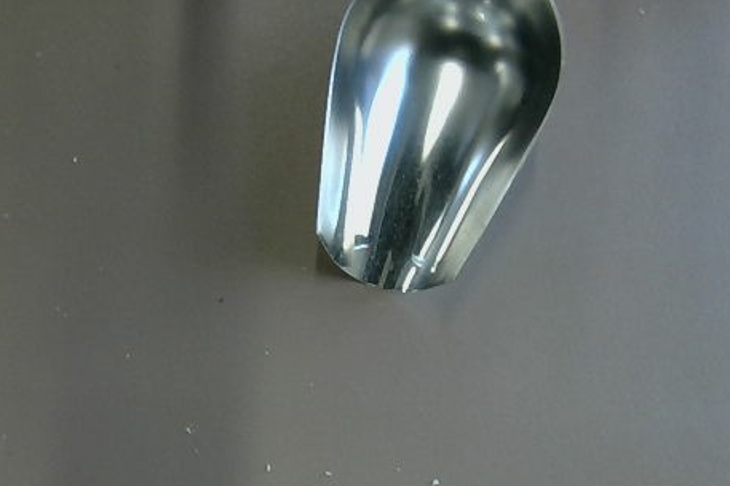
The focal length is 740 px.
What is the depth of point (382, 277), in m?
0.345
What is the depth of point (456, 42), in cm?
32.7
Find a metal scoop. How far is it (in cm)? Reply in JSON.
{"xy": [446, 56], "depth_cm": 32.9}
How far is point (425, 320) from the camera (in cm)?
35.5
